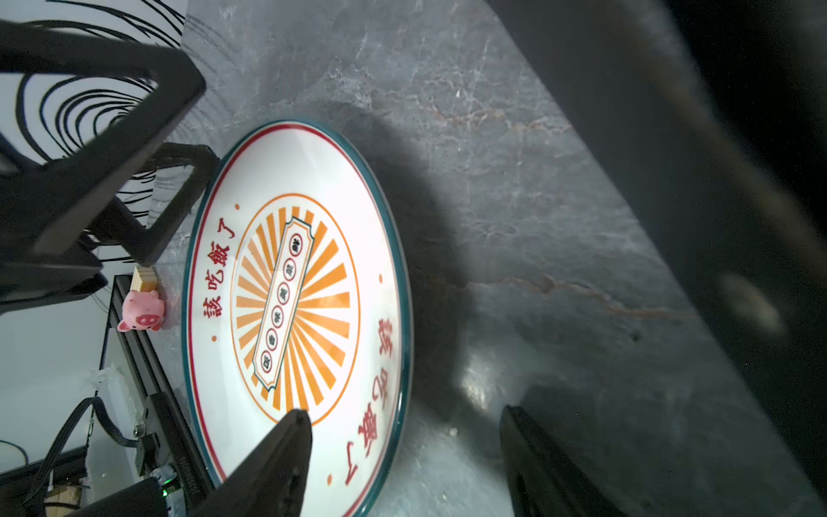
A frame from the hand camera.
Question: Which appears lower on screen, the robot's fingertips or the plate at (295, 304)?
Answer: the robot's fingertips

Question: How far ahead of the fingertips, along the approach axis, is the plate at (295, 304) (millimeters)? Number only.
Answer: 71

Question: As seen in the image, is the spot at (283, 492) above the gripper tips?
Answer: no

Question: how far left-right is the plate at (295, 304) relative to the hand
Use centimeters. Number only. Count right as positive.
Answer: -5.8

